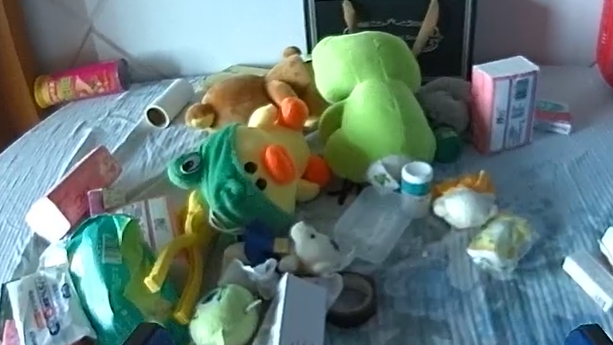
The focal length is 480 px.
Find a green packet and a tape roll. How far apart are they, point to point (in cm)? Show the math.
Green packet: pixel (109, 271), depth ≈ 36.5 cm
Tape roll: pixel (353, 297), depth ≈ 43.6 cm
Offset in the image plane ≈ 21.2 cm
Depth offset = 43.6 − 36.5 = 7.1 cm
Distance = √(offset in the image plane² + depth offset²) = √(21.2² + 7.1²) = 22.4 cm
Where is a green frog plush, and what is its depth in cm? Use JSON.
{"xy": [372, 108], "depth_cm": 54.3}
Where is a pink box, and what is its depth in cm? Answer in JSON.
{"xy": [503, 105], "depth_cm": 60.1}
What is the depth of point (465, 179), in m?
0.543
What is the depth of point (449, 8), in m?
0.724
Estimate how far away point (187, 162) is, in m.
0.452
